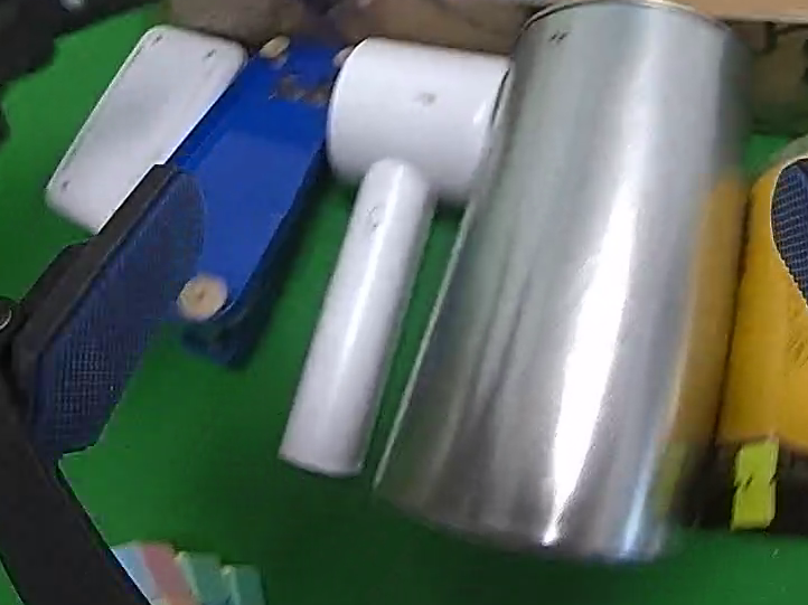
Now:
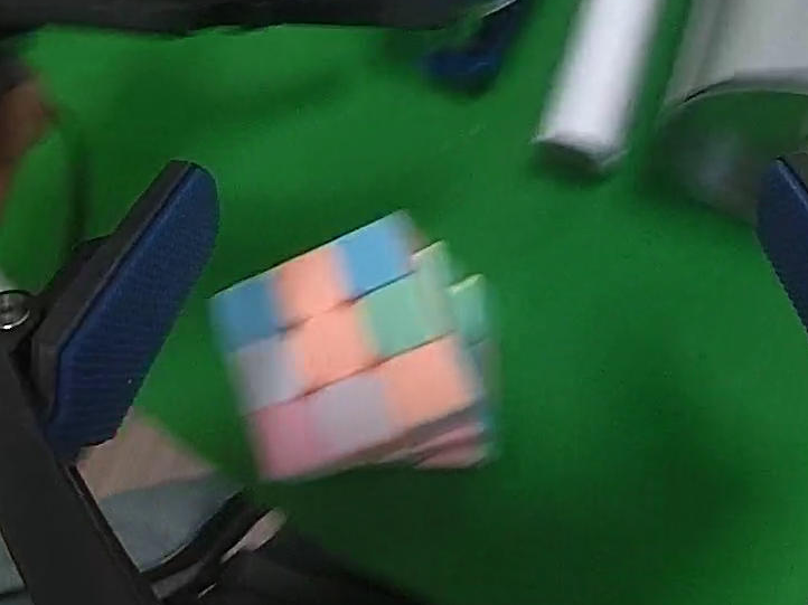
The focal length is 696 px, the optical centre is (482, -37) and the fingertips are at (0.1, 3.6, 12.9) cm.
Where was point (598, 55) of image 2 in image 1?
[325, 384]
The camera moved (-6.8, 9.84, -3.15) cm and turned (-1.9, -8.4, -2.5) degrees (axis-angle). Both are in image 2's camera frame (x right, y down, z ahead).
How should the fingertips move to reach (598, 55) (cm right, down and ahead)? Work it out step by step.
Same point in image 1: (325, 384)
Lens distortion: too large to triangulate
Depth by eye: about 23.5 cm
Right of the camera = (x - centre x) * depth / focal length = (598 - 482) * 23.5 / 696 = 3.9 cm
Down from the camera = (y - centre y) * depth / focal length = (55 - (-37)) * 23.5 / 696 = 3.1 cm
Offset = (right, down, depth) - fingertips = (3.9, 3.1, 23.5) - (0.1, 3.6, 12.9) = (3.8, -0.5, 10.6) cm
Between the fingers? no
